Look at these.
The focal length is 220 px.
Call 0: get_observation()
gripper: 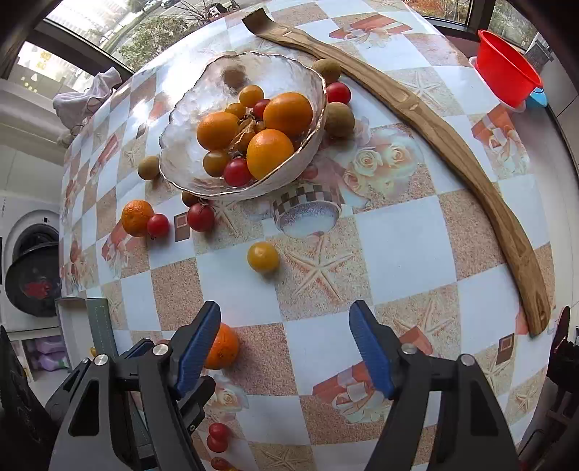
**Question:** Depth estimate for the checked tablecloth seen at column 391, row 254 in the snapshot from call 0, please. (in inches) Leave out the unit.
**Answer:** 5.4

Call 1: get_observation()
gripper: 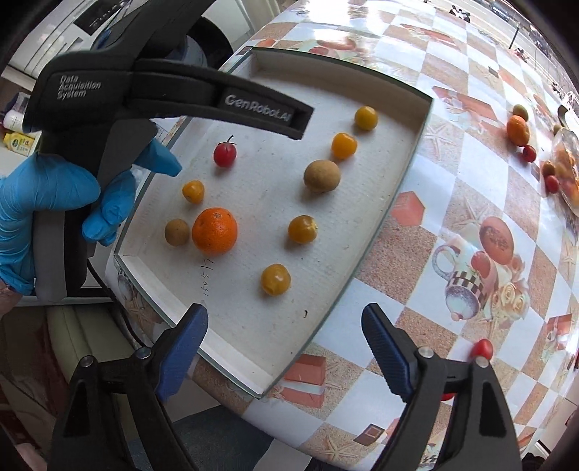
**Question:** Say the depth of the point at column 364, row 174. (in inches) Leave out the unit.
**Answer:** 6.7

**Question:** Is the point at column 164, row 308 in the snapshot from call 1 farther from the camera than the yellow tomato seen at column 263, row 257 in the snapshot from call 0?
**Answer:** Yes

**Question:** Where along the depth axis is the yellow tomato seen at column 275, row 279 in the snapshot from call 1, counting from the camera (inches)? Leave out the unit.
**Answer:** 6.4

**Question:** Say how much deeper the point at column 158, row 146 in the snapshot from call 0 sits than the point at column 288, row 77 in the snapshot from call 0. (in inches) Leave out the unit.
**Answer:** 2.7

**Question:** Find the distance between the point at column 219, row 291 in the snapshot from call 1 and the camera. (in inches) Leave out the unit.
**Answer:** 7.4

